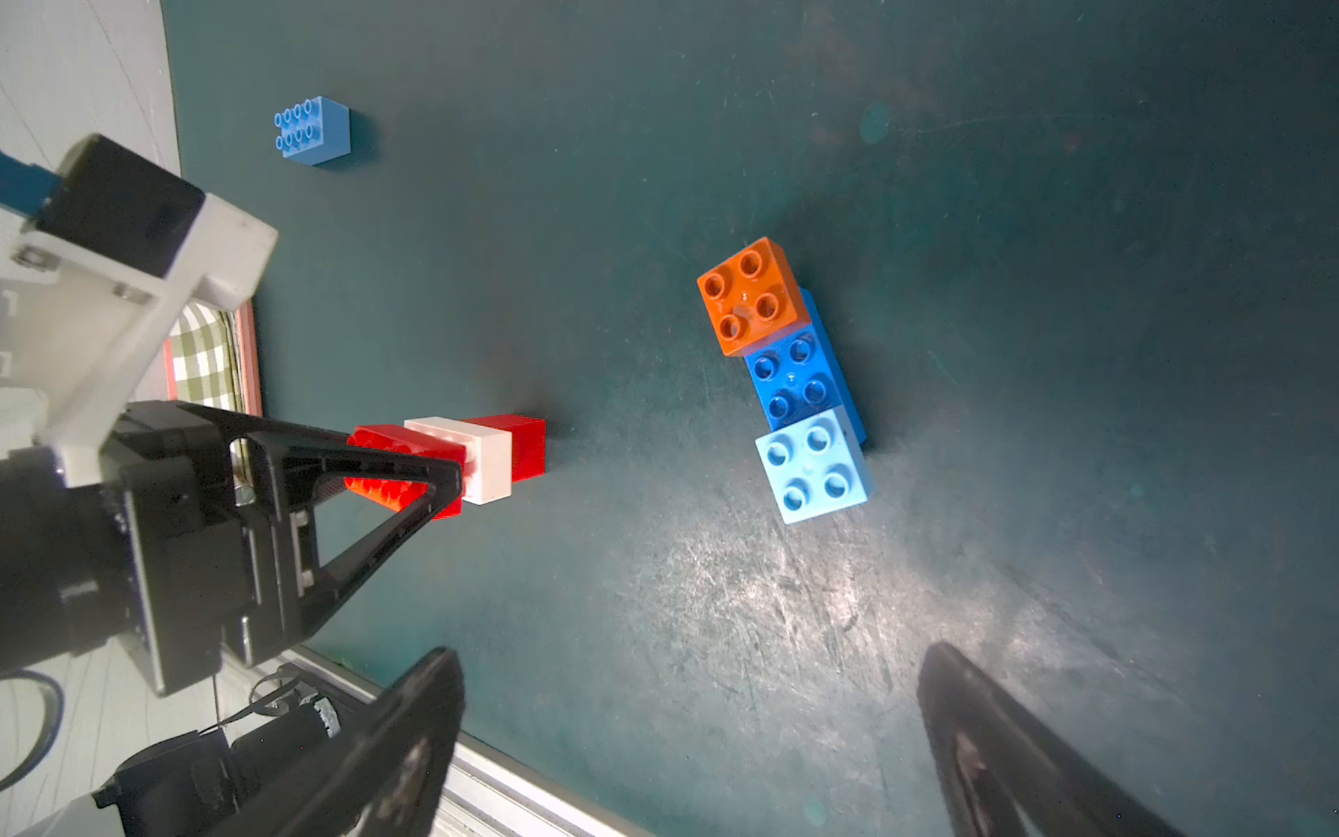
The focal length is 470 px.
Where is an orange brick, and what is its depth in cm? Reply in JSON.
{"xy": [750, 291], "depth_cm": 17.8}
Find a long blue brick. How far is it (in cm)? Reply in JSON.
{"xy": [797, 376], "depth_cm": 19.1}
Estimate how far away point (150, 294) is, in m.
0.146
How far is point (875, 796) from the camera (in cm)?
20.6
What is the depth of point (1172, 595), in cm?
15.5
